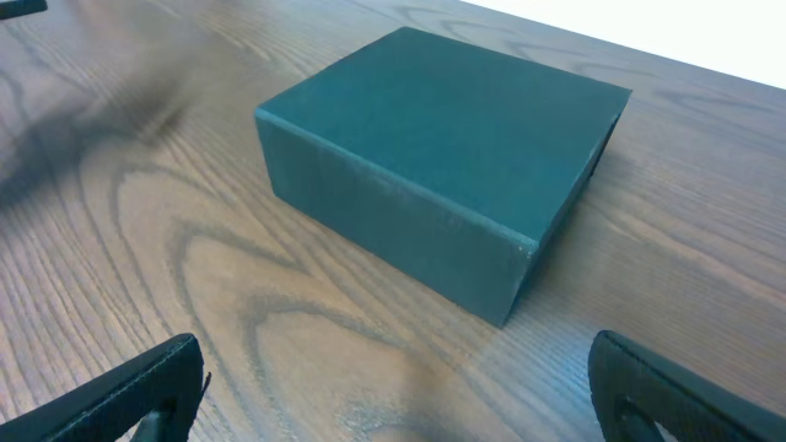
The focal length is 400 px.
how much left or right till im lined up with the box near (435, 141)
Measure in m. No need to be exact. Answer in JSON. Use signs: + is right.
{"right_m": 0.03}

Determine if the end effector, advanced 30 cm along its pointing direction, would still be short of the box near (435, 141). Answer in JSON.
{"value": false}

